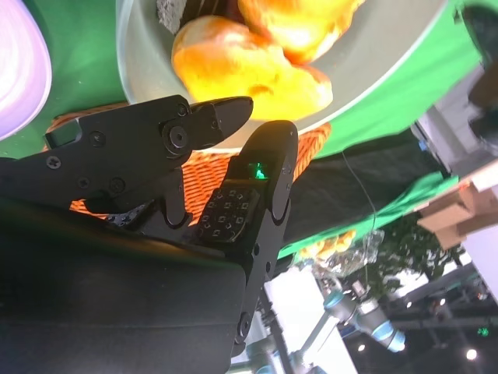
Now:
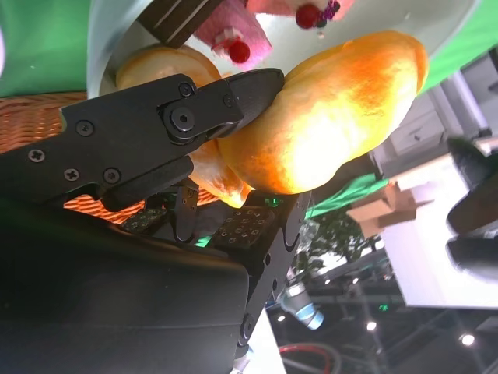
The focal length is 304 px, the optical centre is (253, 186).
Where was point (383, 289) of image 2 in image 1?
[479, 310]
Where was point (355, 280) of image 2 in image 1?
[442, 301]
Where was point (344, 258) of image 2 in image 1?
[424, 276]
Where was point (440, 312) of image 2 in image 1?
out of view
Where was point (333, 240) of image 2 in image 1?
[408, 256]
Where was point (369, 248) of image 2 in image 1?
[452, 263]
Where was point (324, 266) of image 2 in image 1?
[401, 285]
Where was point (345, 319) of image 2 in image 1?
[438, 347]
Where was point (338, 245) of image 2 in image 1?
[414, 261]
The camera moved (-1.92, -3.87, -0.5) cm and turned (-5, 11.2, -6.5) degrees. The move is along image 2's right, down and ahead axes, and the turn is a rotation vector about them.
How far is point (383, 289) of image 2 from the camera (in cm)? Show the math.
Match in image 1: (479, 310)
Lens distortion: small
With the camera's turn undone = (479, 310) rotated by (5, -11.2, 6.5) degrees = (381, 287)
Disparity in x = 381 − 383 = -2 px, too small to triangulate
Depth by eye ≈ 547.2 cm
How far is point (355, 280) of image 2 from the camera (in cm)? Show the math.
Match in image 1: (442, 301)
Lens distortion: small
With the camera's turn undone = (442, 301) rotated by (5, -11.2, 6.5) degrees = (353, 278)
Disparity in x = 353 − 355 = -2 px, too small to triangulate
Depth by eye ≈ 567.3 cm
